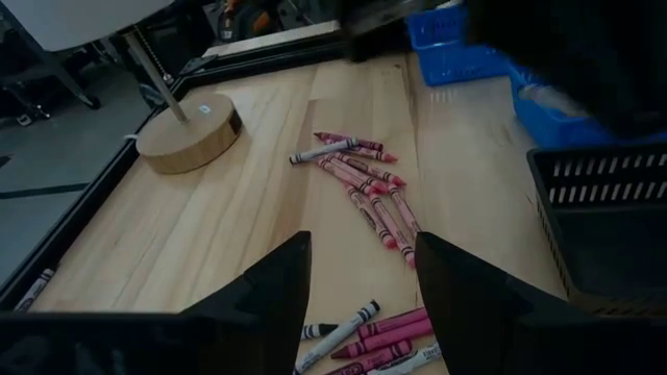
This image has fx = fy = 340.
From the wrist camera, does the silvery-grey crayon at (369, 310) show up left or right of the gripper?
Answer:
Relative to the end effector, the silvery-grey crayon at (369, 310) falls on the right.
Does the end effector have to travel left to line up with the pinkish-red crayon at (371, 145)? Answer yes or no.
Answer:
no
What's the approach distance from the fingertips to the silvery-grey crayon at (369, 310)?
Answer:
Depth-wise, along the approach, the silvery-grey crayon at (369, 310) lies in front of the fingers by 9.7 centimetres.
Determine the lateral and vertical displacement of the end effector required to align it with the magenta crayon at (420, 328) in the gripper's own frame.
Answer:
To line the gripper up with the magenta crayon at (420, 328) in its own frame, it should move 4.5 centimetres right and 10.5 centimetres down.
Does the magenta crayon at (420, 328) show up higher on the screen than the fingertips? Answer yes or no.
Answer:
No.
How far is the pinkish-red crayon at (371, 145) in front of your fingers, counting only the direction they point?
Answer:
The approach depth from the fingertips to the pinkish-red crayon at (371, 145) is about 26.2 centimetres.
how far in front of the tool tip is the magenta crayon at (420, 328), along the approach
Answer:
The approach-axis offset between the TCP and the magenta crayon at (420, 328) is 8.0 centimetres.
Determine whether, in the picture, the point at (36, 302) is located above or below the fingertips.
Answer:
In the picture, the point at (36, 302) is below the fingertips.
